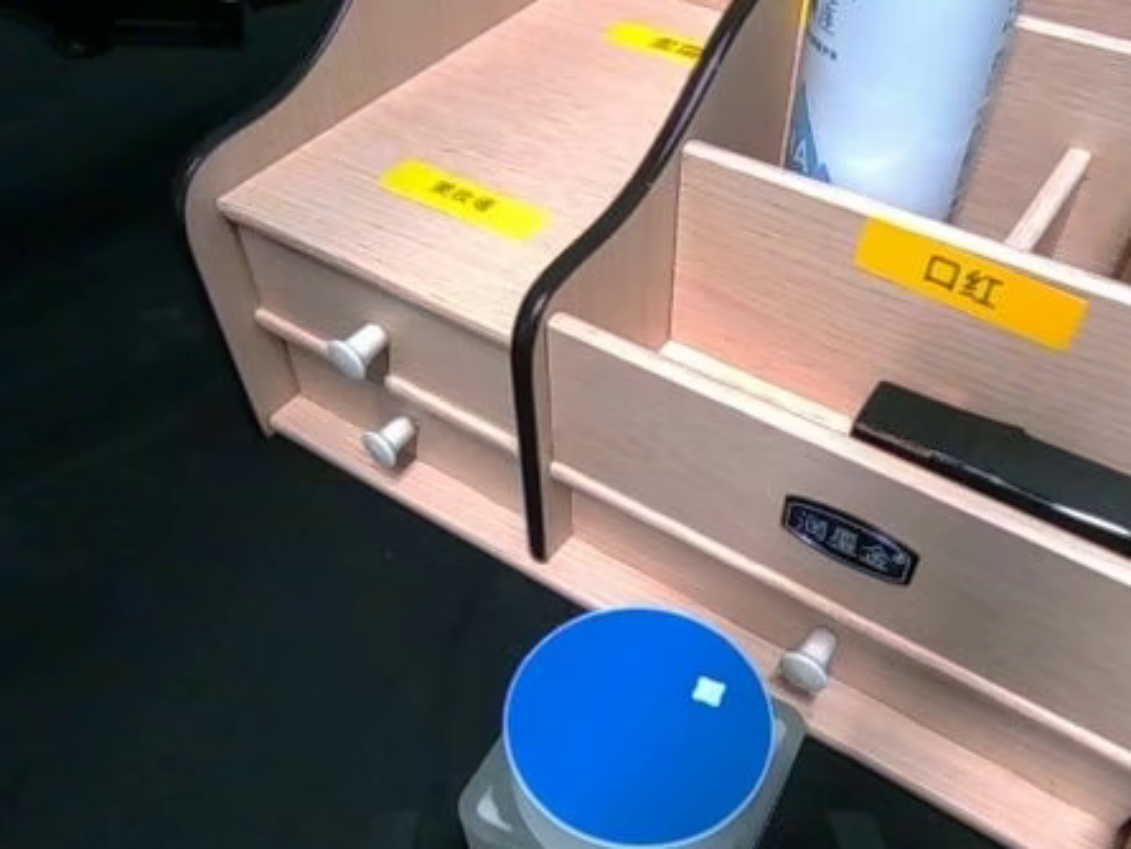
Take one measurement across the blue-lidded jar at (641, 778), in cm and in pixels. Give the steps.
Physical span ≈ 5.7 cm
Edge pixels: (500, 715), (760, 831)
Span in pixels = √((760 − 500)² + (831 − 715)²) = 285 px
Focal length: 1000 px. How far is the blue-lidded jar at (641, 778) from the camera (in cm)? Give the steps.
Distance = focal length × physical span ÷ span in pixels = 1000 × 5.7 ÷ 285 = 20.0 cm
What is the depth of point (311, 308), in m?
0.279
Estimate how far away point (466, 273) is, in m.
0.247
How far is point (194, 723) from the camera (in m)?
0.260
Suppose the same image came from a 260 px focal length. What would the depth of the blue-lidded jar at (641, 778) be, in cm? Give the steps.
Distance = focal length × physical span ÷ span in pixels = 260 × 5.7 ÷ 285 = 5.2 cm
